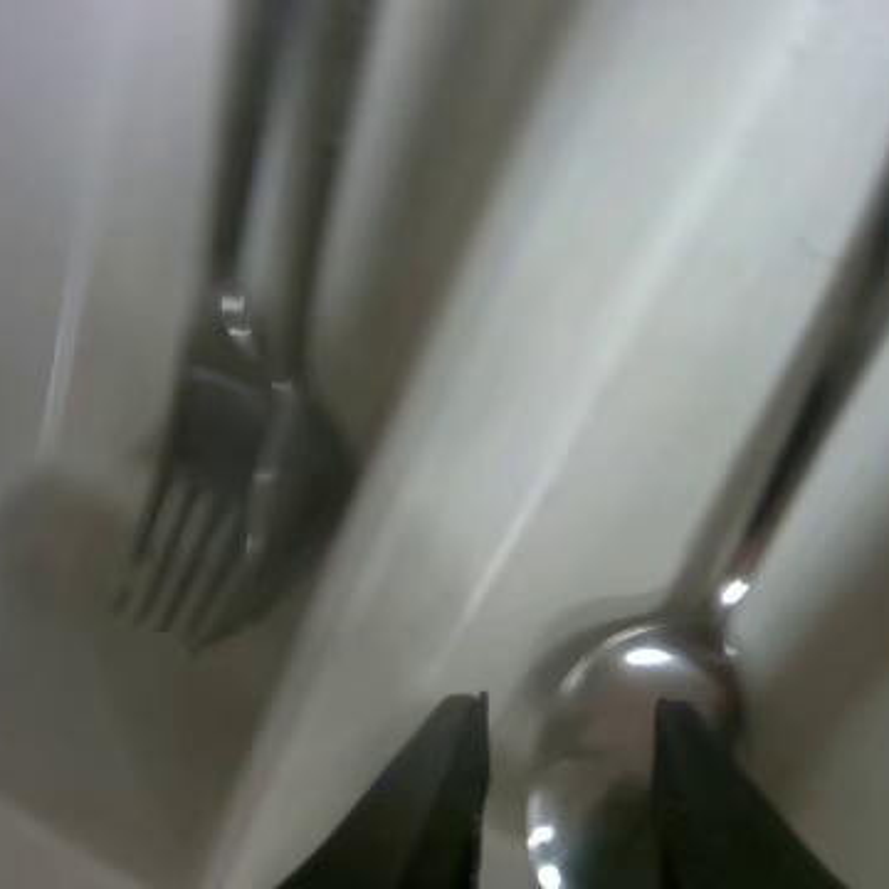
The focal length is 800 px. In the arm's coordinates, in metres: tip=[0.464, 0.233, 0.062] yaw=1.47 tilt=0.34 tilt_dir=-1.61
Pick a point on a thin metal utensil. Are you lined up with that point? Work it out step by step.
Thin metal utensil: pixel (663, 658)
Going straight down, the gripper lands at: (671, 500)
Gap right in the picture ≈ 0.001 m
Gap up in the picture ≈ -0.034 m
Picture right, in the arm's axes = (cos(yaw), sin(yaw)) = (cos(1.47), sin(1.47)) = (0.101, 0.995)
Picture up, in the arm's axes = (-sin(yaw), cos(yaw)) = (-0.995, 0.101)
Move = gap right × picture right + gap up × picture up = 0.001 × (0.101, 0.995) + (-0.034) × (-0.995, 0.101) = (0.034, -0.002) m
New position = tip + move = (0.464, 0.233) + (0.034, -0.002) = (0.498, 0.231) m
Length of the move = √(0.034² + (-0.002)²) = 0.034 m
Lined up (within 0.02 m)? 0.034 ≥ 0.02, so no
